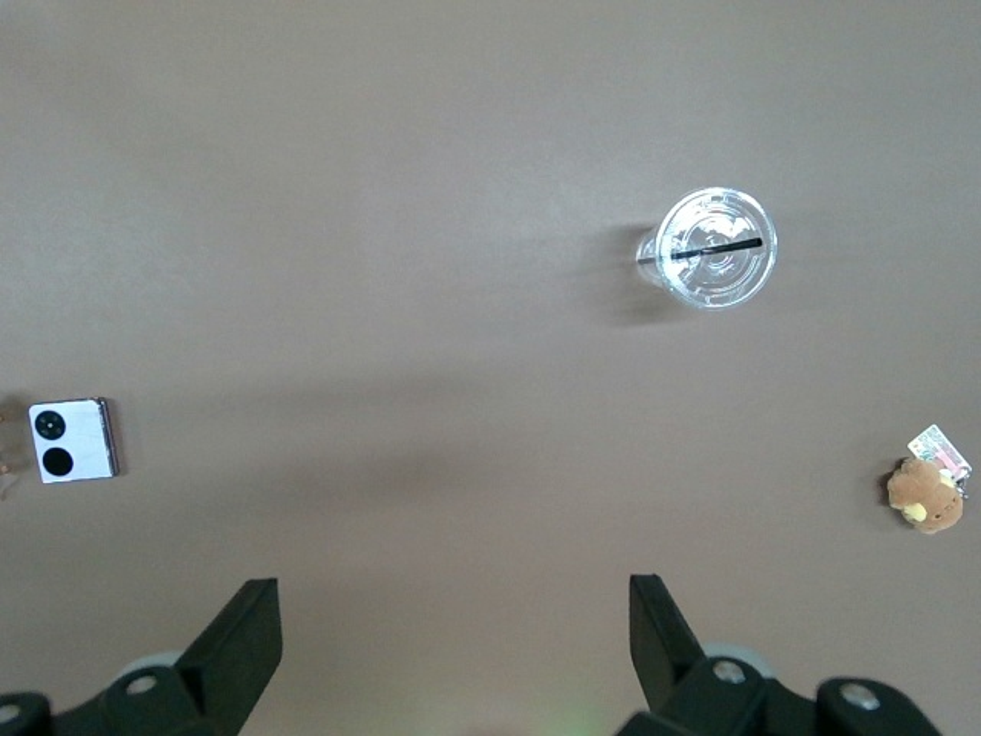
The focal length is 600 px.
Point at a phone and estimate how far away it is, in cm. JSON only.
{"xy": [74, 443], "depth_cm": 61.3}
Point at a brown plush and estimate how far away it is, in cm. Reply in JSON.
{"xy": [923, 496], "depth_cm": 62.0}
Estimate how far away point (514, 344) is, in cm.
62.2
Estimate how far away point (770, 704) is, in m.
0.099
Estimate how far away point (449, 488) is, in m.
0.643
